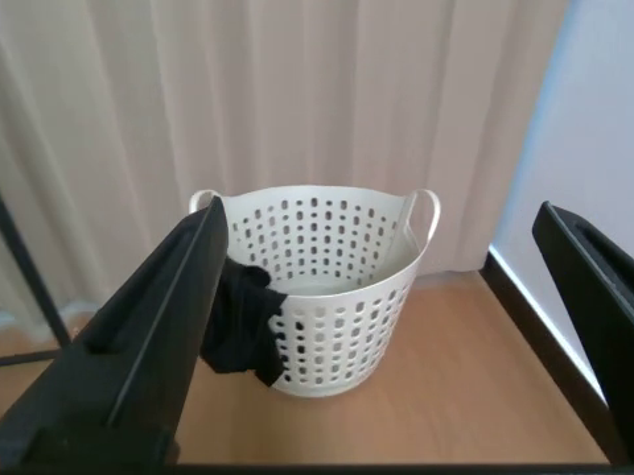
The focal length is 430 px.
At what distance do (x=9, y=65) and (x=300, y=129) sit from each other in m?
0.489

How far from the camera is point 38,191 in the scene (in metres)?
0.896

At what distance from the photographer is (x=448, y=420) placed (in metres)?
0.847

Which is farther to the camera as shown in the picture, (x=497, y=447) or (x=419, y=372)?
(x=419, y=372)

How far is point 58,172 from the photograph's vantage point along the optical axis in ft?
2.741

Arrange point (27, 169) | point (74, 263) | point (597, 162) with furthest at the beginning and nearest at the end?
point (74, 263) → point (27, 169) → point (597, 162)

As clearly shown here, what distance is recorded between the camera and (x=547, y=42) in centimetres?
79.9

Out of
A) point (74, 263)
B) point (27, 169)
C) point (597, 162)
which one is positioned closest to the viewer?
point (597, 162)

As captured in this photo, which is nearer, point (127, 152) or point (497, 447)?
point (497, 447)

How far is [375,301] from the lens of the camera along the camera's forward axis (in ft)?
2.367

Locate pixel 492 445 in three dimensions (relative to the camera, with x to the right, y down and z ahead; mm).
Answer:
(340, 403, 802)

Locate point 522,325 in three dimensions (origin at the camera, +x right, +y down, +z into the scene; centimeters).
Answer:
(50.7, 21.6, 101.6)

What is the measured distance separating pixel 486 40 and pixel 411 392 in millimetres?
726

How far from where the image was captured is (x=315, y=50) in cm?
79.1

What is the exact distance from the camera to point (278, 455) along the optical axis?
80.5cm

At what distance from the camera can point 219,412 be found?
2.903 feet

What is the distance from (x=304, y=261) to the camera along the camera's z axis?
1.088 metres

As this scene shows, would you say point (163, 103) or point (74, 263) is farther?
point (74, 263)

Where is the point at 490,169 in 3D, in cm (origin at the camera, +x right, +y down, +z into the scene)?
(41.0, -15.9, 97.9)

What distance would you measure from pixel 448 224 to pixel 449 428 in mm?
478

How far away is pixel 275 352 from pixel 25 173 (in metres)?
0.611

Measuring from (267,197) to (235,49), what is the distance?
1.014 feet

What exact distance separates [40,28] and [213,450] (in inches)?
30.75
